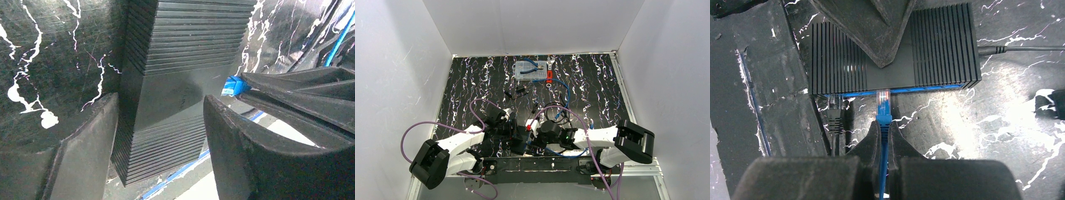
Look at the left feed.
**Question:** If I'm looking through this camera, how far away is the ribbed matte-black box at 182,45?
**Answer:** 12.3 cm.

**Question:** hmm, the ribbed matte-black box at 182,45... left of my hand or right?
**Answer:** Right.

